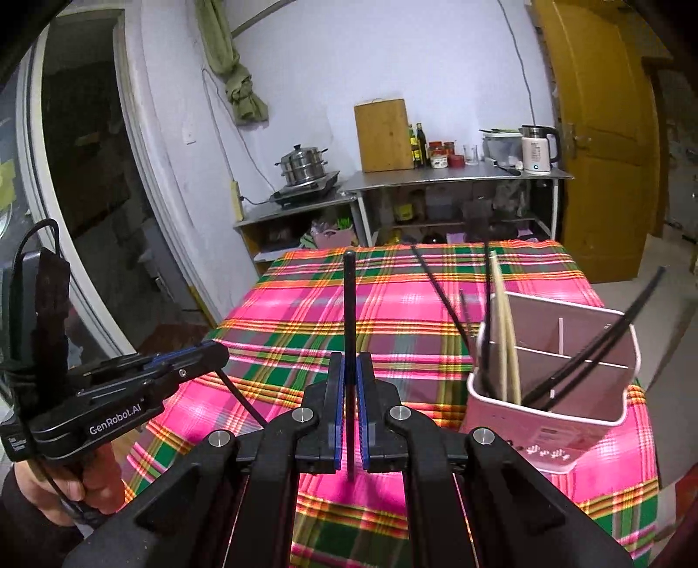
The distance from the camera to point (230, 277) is 1.5 meters.
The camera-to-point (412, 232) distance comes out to 1.6 meters.
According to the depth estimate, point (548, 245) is 0.5 meters from the camera.
